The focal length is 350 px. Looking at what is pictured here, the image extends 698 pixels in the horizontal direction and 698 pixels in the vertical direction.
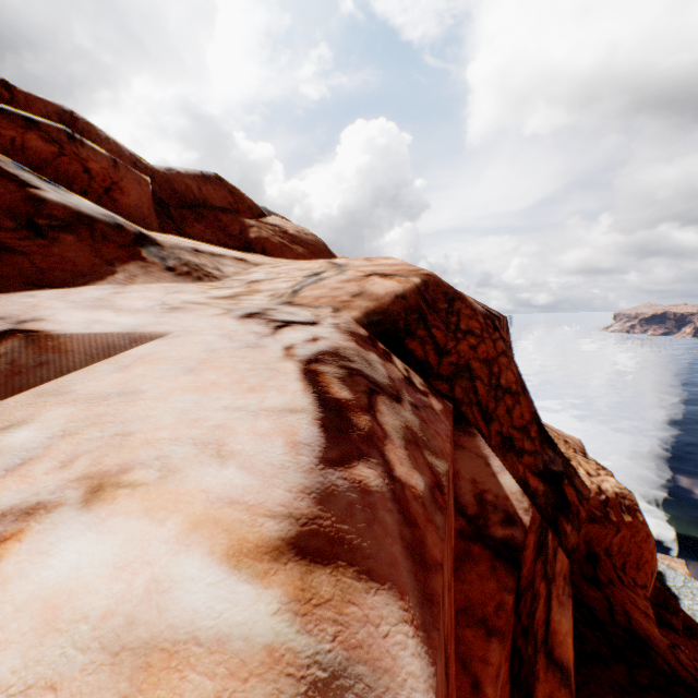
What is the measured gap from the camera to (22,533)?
5.93 feet

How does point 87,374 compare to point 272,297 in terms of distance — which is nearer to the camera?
point 87,374

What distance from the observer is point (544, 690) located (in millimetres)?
3949

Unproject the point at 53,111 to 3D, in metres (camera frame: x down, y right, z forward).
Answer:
(-8.78, -10.92, 12.91)

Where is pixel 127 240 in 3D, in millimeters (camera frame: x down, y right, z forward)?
(-2393, -4894, 7695)

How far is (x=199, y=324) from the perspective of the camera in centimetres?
498

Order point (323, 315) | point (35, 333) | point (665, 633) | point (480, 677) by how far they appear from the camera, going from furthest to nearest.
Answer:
point (665, 633) > point (323, 315) > point (35, 333) > point (480, 677)

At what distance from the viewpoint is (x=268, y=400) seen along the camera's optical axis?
3.00m

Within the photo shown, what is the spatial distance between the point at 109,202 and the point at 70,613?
1369 cm

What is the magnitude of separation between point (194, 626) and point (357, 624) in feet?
2.15

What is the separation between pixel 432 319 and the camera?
6.56 metres

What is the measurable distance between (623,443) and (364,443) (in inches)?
2668

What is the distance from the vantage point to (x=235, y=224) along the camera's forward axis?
18.0 metres

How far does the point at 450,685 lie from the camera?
218 cm

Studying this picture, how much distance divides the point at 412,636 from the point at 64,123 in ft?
61.4

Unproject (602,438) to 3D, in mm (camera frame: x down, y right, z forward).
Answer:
(14413, 40619, 55906)

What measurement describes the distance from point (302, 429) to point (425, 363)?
11.6 ft

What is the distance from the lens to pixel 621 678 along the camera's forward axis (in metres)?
7.32

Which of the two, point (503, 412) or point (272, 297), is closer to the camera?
point (503, 412)

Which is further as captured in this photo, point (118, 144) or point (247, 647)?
point (118, 144)

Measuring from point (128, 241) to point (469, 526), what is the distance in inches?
333

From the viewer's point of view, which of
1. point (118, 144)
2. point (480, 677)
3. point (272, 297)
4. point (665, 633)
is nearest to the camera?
point (480, 677)

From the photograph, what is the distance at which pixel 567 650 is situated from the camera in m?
4.32
